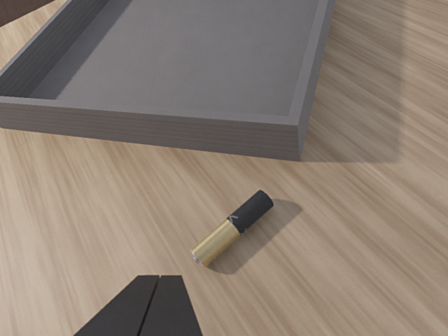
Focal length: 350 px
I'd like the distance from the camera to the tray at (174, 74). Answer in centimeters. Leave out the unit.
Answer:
25
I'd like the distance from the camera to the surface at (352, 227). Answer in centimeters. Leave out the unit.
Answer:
16
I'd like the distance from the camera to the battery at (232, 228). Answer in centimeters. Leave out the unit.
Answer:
16
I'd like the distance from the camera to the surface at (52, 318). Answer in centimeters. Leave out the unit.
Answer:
16
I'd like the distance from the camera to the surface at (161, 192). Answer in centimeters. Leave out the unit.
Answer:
19
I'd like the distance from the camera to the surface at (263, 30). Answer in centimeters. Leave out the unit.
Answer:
26
